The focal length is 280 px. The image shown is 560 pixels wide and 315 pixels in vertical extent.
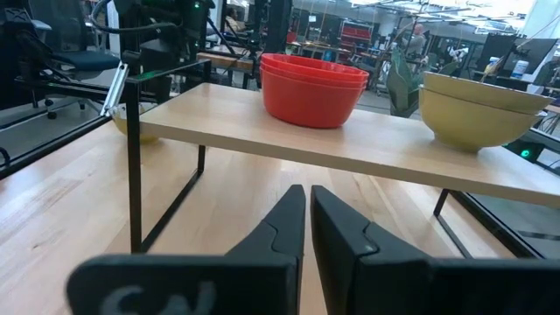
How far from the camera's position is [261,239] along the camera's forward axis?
0.212 ft

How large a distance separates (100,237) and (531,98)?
1.489ft

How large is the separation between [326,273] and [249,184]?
390 mm

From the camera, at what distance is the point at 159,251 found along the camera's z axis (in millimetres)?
304

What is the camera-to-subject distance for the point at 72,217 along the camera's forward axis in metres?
0.33

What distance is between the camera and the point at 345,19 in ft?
9.05

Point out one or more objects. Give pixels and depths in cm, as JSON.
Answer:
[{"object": "red bowls", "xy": [312, 87], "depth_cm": 27.4}]

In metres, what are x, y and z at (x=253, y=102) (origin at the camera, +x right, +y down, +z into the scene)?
(-0.034, -0.070, 0.362)

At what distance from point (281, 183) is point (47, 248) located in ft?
1.03

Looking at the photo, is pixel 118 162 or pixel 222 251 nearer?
pixel 222 251

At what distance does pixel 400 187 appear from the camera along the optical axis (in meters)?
0.55

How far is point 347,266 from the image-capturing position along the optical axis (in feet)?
0.22

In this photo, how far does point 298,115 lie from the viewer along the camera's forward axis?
0.29m

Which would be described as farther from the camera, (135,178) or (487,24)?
(487,24)

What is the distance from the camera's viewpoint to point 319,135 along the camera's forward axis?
287 millimetres

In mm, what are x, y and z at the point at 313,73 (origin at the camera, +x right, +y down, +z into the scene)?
(33, -81, 274)

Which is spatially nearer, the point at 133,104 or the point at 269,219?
the point at 269,219

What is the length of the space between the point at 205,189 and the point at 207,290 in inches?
16.22
